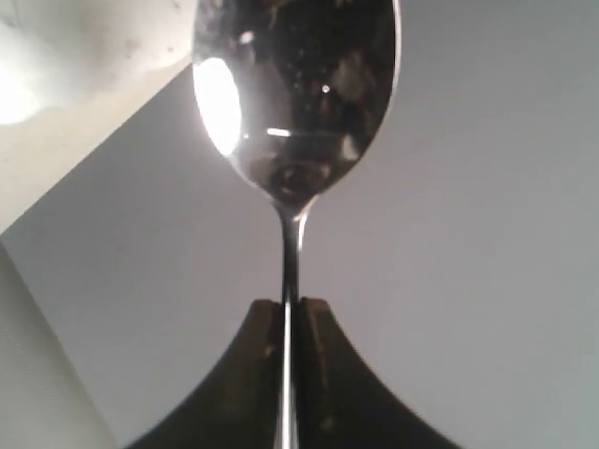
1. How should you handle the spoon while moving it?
Keep a firm grip on its thin handle and move smoothly so that it doesn't twist or slip.
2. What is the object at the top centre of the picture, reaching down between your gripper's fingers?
A shiny metal spoon
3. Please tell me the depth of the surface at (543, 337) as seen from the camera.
The surface at (543, 337) appears at a camera distance of 63.7 centimetres.
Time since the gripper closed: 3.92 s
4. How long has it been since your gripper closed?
3.92 s
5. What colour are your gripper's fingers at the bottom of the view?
They are black.
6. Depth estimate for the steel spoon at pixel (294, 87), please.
Measured from the camera, the steel spoon at pixel (294, 87) is 10.7 centimetres away.
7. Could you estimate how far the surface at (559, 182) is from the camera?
The surface at (559, 182) appears at a camera distance of 58.7 centimetres.
